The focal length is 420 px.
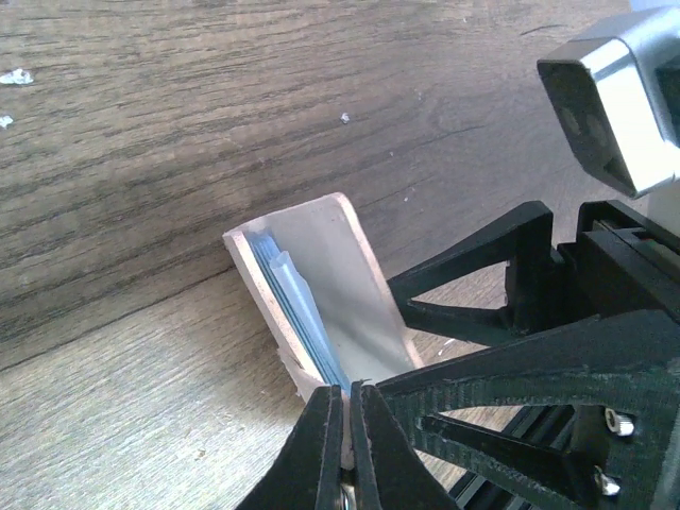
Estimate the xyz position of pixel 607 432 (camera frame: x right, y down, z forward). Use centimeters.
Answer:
(6.5, 4.3, 10.2)

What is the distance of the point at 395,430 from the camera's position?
0.069 meters

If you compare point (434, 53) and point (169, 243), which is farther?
point (434, 53)

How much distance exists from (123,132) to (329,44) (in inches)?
4.67

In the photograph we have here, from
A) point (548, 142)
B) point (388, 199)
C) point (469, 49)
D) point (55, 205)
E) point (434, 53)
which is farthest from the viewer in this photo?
point (548, 142)

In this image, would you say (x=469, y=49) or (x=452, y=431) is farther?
(x=469, y=49)

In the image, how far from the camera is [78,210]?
152mm

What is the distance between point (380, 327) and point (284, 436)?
3.43 inches

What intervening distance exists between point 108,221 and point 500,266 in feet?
0.791

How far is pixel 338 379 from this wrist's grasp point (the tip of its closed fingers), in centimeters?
2.9

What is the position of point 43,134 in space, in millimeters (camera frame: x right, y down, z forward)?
(-108, -45, 148)

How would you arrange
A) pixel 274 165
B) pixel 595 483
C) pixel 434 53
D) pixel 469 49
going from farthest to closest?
pixel 469 49, pixel 434 53, pixel 274 165, pixel 595 483

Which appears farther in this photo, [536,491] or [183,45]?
[183,45]

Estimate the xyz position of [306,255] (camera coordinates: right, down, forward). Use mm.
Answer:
(-13, -1, 139)

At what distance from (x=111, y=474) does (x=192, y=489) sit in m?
0.032

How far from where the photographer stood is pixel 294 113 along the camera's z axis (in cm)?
20.7

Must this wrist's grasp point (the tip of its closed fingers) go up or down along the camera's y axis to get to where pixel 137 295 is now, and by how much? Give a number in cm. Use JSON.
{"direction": "up", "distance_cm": 2.0}

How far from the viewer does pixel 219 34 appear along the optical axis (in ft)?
0.616

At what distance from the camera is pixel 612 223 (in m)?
0.158

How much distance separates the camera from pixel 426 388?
111 mm

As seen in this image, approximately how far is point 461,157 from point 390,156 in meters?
0.063

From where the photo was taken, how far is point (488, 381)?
10.4cm

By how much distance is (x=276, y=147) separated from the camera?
0.200 meters

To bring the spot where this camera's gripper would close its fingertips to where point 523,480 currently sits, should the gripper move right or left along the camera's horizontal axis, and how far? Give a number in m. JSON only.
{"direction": "right", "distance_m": 0.049}

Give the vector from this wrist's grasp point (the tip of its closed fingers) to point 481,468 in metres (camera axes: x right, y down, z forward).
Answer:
(0.039, 0.025, 0.023)

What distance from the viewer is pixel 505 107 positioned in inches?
12.13
